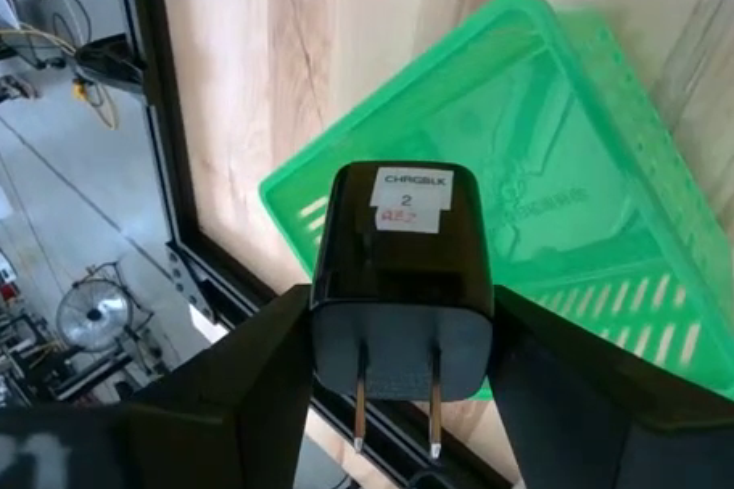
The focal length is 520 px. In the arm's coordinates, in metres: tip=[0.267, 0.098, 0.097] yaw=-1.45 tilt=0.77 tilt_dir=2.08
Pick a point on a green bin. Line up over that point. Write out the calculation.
Green bin: pixel (544, 166)
Spot straight below the gripper: (402, 310)
Gap right in the picture ≈ -0.018 m, after correcting for the viewing angle (in raw pixels, the point is right of the landing spot)
Gap up in the picture ≈ -0.020 m, after correcting for the viewing angle (in raw pixels, the point is above the landing spot)
Picture right, in the arm's axes = (cos(yaw), sin(yaw)) = (cos(-1.45), sin(-1.45)) = (0.121, -0.993)
Picture up, in the arm's axes = (-sin(yaw), cos(yaw)) = (0.993, 0.121)
Move = gap right × picture right + gap up × picture up = -0.018 × (0.121, -0.993) + (-0.020) × (0.993, 0.121) = (-0.022, 0.015) m
New position = tip + move = (0.267, 0.098) + (-0.022, 0.015) = (0.245, 0.113) m
Distance to move = √((-0.022)² + 0.015²) = 0.027 m
Lined up to begin with (within 0.02 m)? 0.027 ≥ 0.02, so no
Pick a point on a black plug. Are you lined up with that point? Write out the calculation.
Black plug: pixel (399, 287)
Spot straight below the gripper: (402, 310)
Gap right in the picture ≈ 0.006 m
Gap up in the picture ≈ 0.017 m
Picture right, in the arm's axes = (cos(yaw), sin(yaw)) = (cos(-1.45), sin(-1.45)) = (0.121, -0.993)
Picture up, in the arm's axes = (-sin(yaw), cos(yaw)) = (0.993, 0.121)
Move = gap right × picture right + gap up × picture up = 0.006 × (0.121, -0.993) + 0.017 × (0.993, 0.121) = (0.018, -0.004) m
New position = tip + move = (0.267, 0.098) + (0.018, -0.004) = (0.285, 0.094) m
Distance to move = √(0.018² + (-0.004)²) = 0.018 m
Lined up (within 0.02 m)? 0.018 < 0.02, so yes
